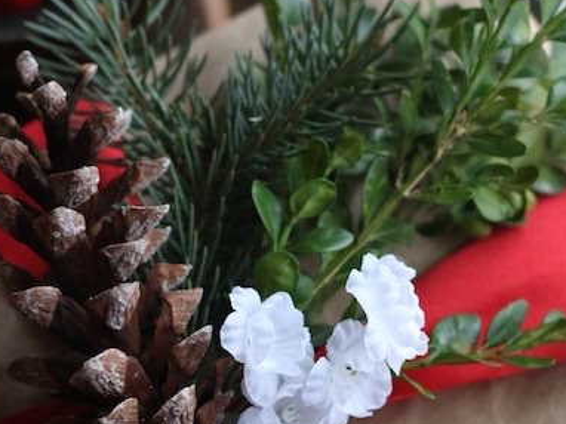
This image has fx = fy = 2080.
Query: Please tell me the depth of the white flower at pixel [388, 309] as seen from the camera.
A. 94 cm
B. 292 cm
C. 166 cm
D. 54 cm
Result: D. 54 cm
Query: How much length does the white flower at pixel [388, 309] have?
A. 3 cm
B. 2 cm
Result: A. 3 cm
